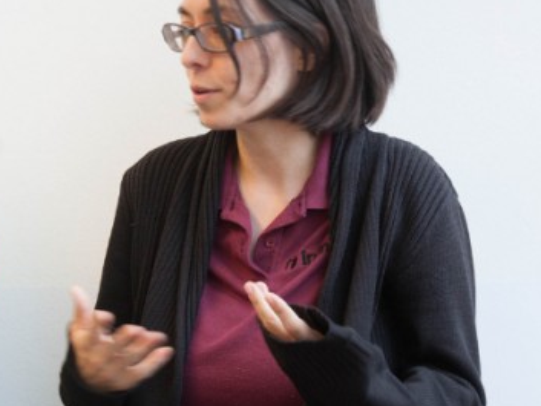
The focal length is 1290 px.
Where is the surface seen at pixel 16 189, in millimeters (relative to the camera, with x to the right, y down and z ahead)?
(-455, -24, 2312)

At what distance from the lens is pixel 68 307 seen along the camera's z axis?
232 centimetres

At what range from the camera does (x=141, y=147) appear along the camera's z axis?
2.32m

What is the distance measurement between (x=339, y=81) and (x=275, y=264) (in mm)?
288

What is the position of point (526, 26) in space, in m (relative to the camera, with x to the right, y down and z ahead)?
(0.45, -0.31, 2.30)

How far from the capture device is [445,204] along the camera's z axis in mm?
1917

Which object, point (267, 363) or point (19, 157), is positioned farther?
point (19, 157)

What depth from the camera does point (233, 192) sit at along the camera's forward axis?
78.2 inches

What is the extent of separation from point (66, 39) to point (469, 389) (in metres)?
0.97

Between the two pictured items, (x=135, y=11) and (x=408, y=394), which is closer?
(x=408, y=394)

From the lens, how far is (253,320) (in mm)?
1916

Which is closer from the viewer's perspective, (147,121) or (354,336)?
(354,336)

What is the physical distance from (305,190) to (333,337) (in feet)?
1.21

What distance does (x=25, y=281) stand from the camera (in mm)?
2322

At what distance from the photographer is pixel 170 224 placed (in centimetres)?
198

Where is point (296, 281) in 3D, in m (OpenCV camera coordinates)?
(0.04, 0.12, 1.91)

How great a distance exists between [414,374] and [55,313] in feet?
2.56

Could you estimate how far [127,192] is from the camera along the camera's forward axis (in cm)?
208

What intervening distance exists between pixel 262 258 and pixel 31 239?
0.56 metres

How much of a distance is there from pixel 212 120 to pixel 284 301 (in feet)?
1.01

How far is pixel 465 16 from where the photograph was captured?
2297 mm
